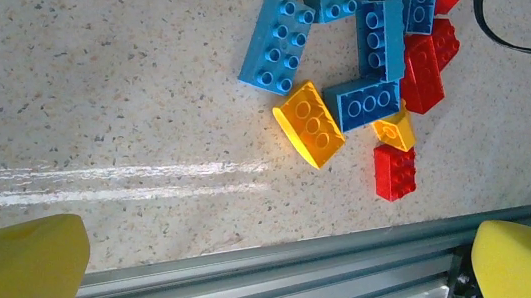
Operator: As seen in the frame, on which horizontal side of the yellow brick @ 310,123 are the fingertips?
Robot: Left.
Operator: Should the red brick @ 394,171 go left or right, in this view, to end up in line with the gripper?
Robot: Left.
Operator: Moving the blue brick @ 275,43 horizontally to reach the red brick @ 394,171: right or left?
Robot: Right.
Operator: Would the fingertips stop short of being level with the yellow brick @ 310,123 if the gripper moved 10 in the way it points? Reply YES or NO.
Robot: NO.
